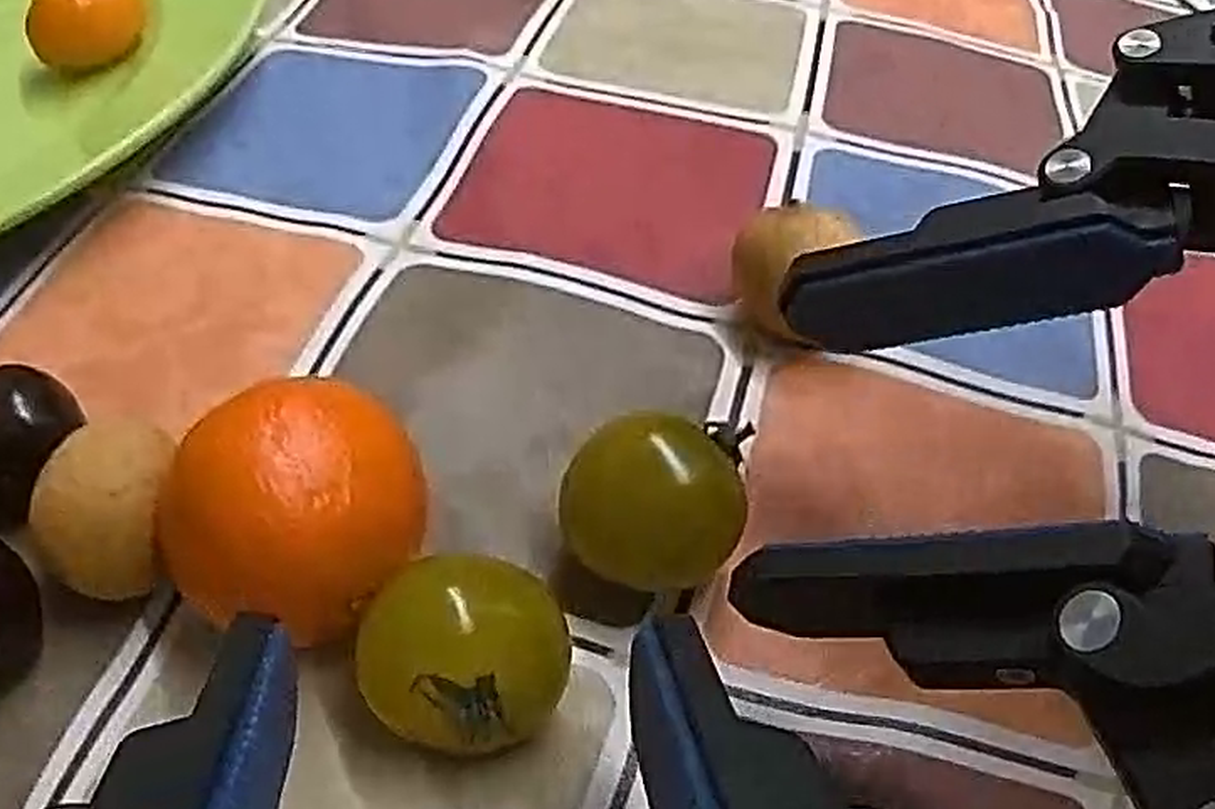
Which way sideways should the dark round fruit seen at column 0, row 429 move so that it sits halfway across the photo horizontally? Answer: right
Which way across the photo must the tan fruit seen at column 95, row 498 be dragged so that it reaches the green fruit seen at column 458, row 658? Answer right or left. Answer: right
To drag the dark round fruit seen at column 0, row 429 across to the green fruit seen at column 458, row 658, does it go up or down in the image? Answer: down
